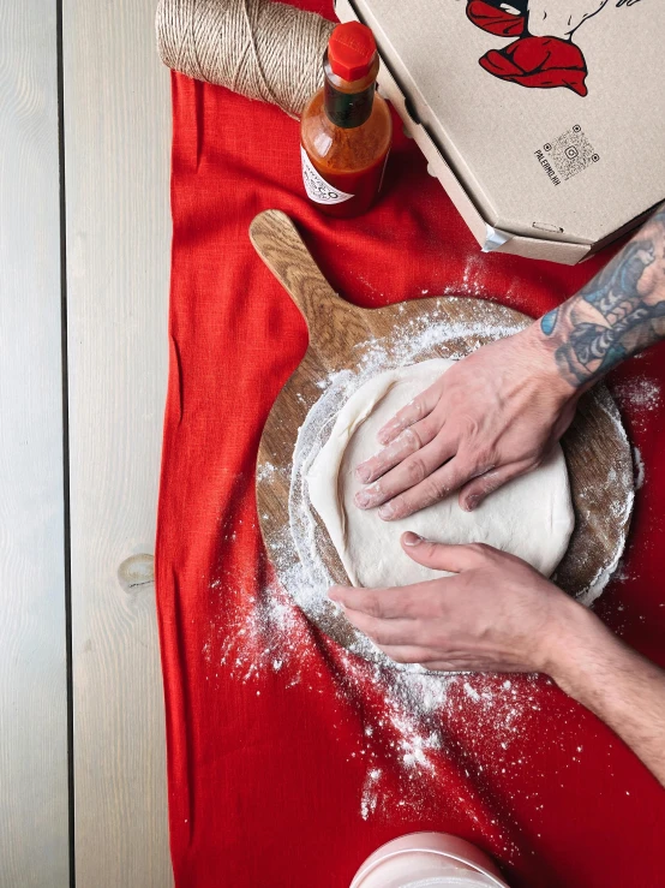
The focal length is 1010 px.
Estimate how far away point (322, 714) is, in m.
0.711
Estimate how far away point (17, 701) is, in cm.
74.1
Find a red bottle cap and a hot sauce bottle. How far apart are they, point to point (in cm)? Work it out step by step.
Red bottle cap: pixel (351, 51), depth ≈ 59.0 cm
Hot sauce bottle: pixel (346, 127), depth ≈ 64.8 cm
Offset across the image ≈ 2.7 cm
Depth offset = 64.8 - 59.0 = 5.8 cm
Distance = √(offset across the image² + depth offset²) = √(2.7² + 5.8²) = 6.4 cm
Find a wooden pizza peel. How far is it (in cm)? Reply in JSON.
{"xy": [347, 351], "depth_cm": 72.6}
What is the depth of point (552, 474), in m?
0.707
